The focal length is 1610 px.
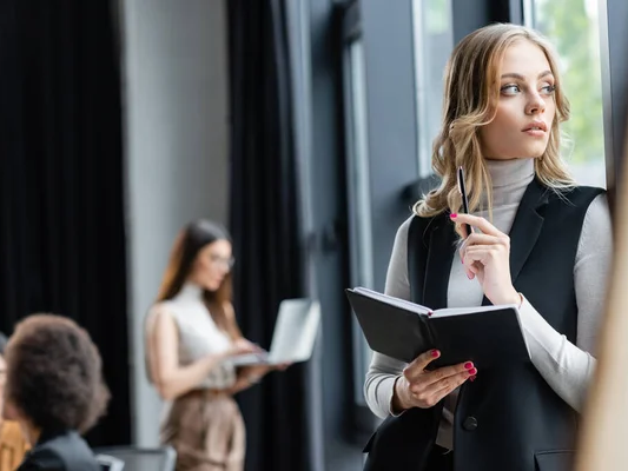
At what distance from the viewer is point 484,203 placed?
6.91 ft

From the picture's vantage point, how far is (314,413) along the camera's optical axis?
6840 millimetres

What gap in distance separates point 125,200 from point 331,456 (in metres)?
2.81

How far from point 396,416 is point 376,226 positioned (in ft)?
8.44

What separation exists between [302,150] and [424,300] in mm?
5203

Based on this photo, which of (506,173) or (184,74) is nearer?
(506,173)

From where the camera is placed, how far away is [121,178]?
925cm

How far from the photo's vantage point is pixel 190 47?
9.26 metres

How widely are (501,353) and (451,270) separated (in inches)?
10.8

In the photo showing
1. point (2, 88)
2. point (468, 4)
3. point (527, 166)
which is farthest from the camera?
point (2, 88)

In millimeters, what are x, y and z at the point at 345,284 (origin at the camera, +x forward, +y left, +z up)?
(7273, -144, -221)

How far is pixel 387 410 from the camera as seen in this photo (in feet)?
7.41

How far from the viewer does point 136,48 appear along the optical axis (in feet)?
29.9

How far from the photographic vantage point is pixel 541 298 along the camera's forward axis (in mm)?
1961

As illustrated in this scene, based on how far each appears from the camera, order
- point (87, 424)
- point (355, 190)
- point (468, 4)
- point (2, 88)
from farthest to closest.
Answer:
point (2, 88) → point (355, 190) → point (87, 424) → point (468, 4)

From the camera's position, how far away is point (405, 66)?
4.97m

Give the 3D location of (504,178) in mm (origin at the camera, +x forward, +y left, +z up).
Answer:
(2074, -246, 74)

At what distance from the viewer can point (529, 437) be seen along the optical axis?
195 cm

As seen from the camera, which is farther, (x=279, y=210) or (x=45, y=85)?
(x=45, y=85)

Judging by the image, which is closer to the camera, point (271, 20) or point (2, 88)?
point (271, 20)

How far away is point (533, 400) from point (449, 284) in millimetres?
225

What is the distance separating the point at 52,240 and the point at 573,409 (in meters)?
7.46

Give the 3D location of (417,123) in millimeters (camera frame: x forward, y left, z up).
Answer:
(5010, -323, 351)
